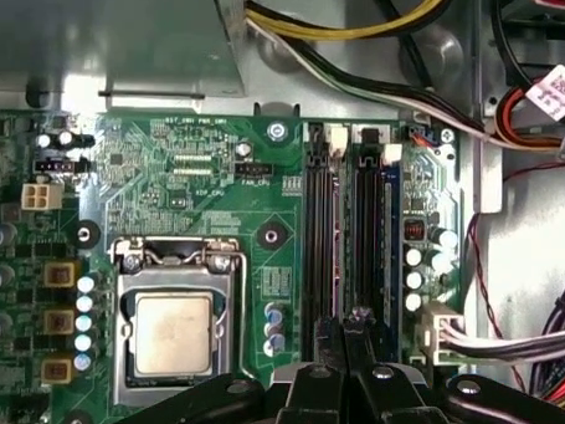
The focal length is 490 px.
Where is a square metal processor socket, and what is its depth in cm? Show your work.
Position in the image: (173, 322)
Edge pixels: (172, 292), (172, 374)
Span in pixels = 374 − 292 = 82 px
Real span ≈ 3.2 cm
Distance = focal length × real span / span in pixels = 490 × 3.2 / 82 = 19.1 cm
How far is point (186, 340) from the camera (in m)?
0.192
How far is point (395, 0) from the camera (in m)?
0.224
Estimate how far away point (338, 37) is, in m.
0.180
